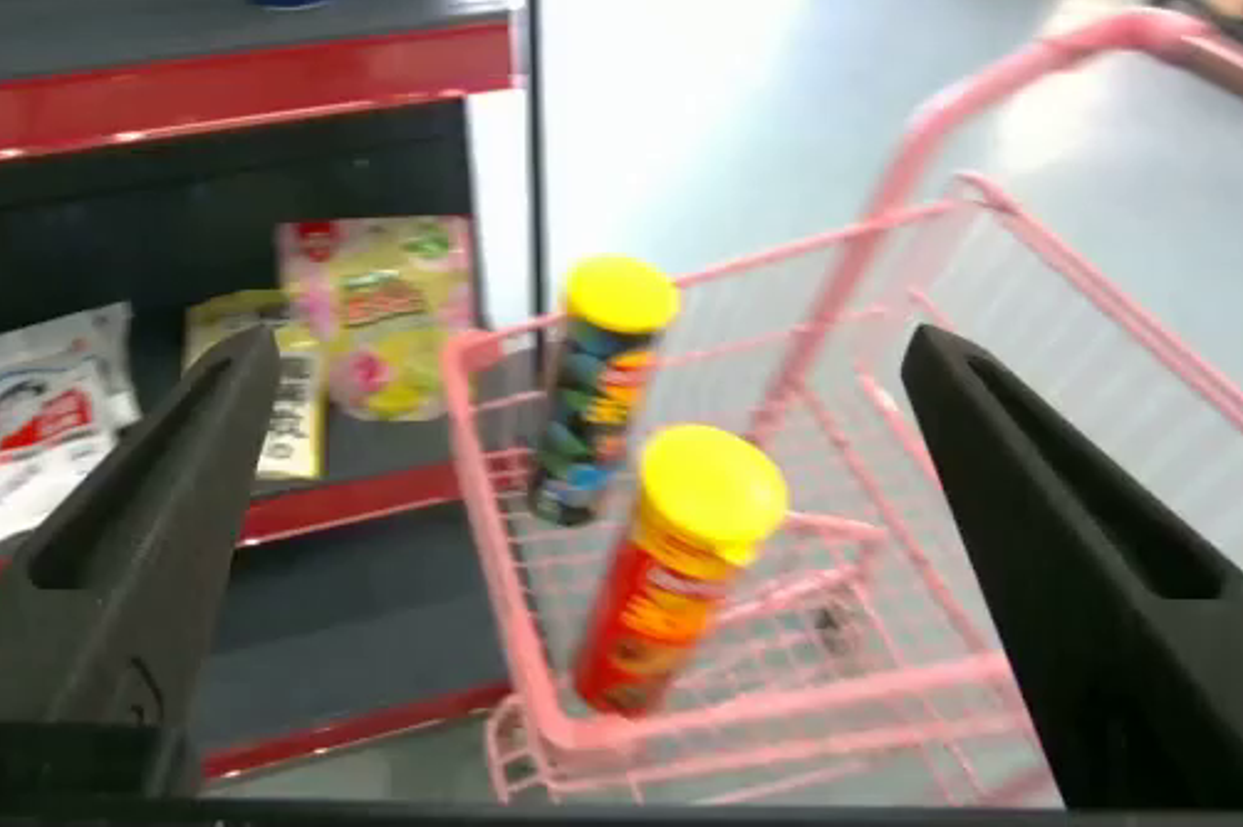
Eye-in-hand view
Can you work out the 3D position of the pink cart relative to the camera? Please use x right, y down, z forward and give the numbers in centimeters. Answer: 47.3, 38.1, 113.8
pos of the yellow lid relative to cam, x right, y down, z forward, in centimeters Answer: 6.0, -5.2, 49.2
